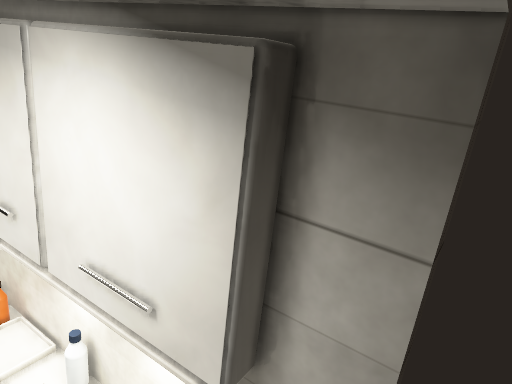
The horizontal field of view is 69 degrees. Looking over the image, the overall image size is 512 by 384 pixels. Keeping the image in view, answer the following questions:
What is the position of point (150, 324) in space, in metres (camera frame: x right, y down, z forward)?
(-0.338, 0.424, 1.196)

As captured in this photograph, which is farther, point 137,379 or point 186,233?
point 137,379

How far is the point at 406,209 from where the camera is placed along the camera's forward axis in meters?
0.813

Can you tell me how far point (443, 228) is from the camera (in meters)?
0.782

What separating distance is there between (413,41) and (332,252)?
0.506m

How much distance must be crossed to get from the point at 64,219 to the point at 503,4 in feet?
4.576

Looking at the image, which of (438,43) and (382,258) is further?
(382,258)

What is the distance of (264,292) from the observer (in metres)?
1.094

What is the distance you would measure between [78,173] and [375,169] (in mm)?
952

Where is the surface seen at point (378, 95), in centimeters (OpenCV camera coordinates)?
(26.1, -20.5, 79.6)

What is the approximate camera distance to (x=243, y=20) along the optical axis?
94.1 centimetres

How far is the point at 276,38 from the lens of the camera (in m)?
0.901

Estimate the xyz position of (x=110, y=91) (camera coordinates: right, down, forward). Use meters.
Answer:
(-0.413, -0.285, 1.061)

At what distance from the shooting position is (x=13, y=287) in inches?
85.55

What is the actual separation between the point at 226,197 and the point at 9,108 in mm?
1064

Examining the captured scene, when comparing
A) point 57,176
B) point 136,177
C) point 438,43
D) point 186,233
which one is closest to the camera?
point 438,43

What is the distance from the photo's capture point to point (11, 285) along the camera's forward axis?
2.184 meters

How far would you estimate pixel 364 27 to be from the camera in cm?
78.2

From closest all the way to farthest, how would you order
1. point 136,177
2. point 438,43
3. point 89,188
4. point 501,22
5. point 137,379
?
point 501,22, point 438,43, point 136,177, point 89,188, point 137,379

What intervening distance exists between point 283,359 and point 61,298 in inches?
50.52

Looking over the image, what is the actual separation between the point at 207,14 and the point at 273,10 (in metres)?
0.208

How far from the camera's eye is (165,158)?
99.1 centimetres

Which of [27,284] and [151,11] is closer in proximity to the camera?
[151,11]
